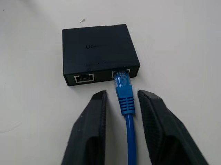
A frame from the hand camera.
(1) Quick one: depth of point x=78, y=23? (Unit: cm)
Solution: 14.7 centimeters.
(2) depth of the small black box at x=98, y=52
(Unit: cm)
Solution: 10.8 centimeters.
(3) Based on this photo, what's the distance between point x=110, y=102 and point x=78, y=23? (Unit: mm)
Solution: 96 millimeters.
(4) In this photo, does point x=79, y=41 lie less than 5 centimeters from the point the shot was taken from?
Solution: Nope.
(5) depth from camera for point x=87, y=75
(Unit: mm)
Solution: 104 millimeters.
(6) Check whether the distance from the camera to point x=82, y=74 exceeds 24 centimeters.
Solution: Nope.
